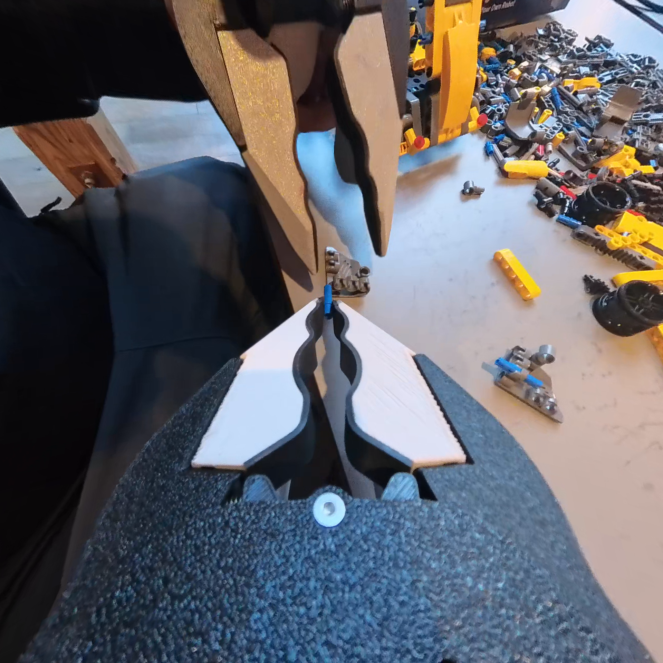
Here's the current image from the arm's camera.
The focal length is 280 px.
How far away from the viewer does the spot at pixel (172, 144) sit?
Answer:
1216 millimetres
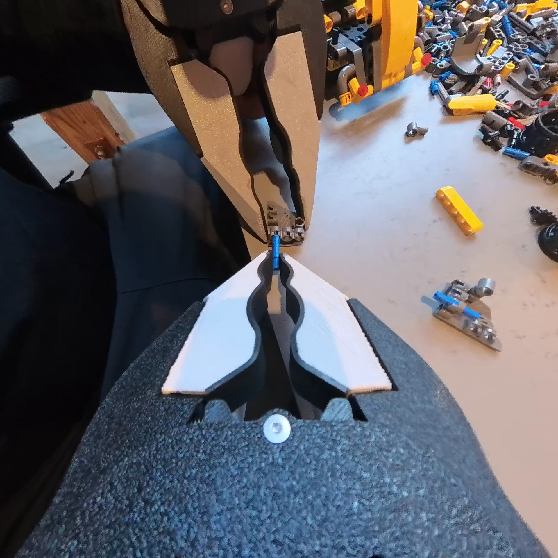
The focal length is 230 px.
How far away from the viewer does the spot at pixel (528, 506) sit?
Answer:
112 millimetres
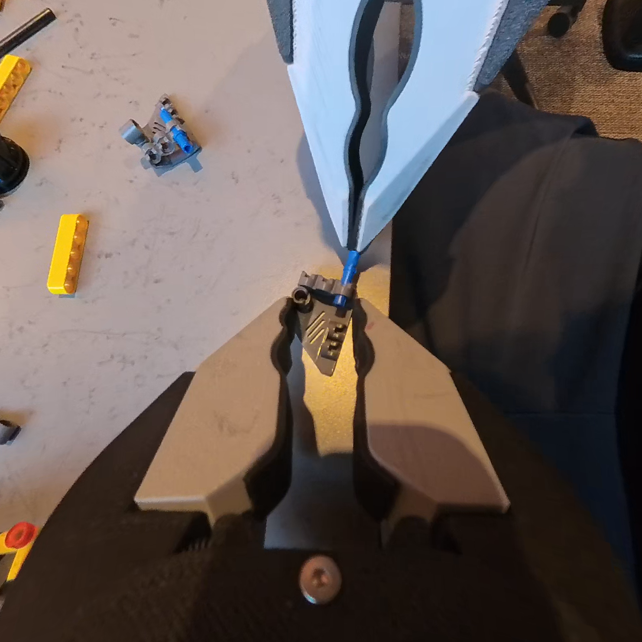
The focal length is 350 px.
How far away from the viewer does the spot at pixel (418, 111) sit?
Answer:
109 millimetres
